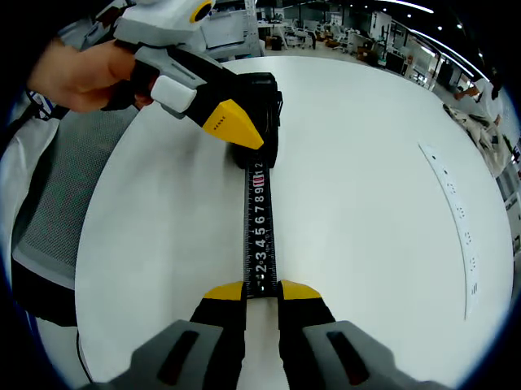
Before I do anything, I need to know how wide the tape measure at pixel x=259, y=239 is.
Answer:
0.022 metres wide.
